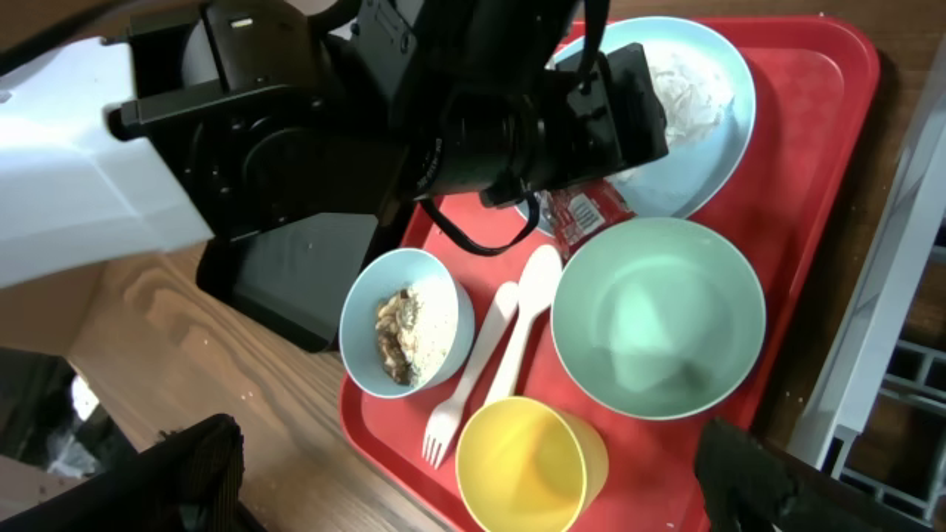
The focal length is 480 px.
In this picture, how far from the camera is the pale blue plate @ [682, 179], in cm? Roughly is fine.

Roughly 33 cm.

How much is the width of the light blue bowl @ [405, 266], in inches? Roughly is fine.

Roughly 4 in.

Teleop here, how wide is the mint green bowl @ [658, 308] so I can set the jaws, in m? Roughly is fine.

Roughly 0.12 m.

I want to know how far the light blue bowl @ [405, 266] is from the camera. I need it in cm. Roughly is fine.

Roughly 41 cm.

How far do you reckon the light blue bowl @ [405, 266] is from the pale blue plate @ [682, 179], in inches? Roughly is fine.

Roughly 9 in.

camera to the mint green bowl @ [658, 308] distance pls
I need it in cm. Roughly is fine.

Roughly 32 cm.

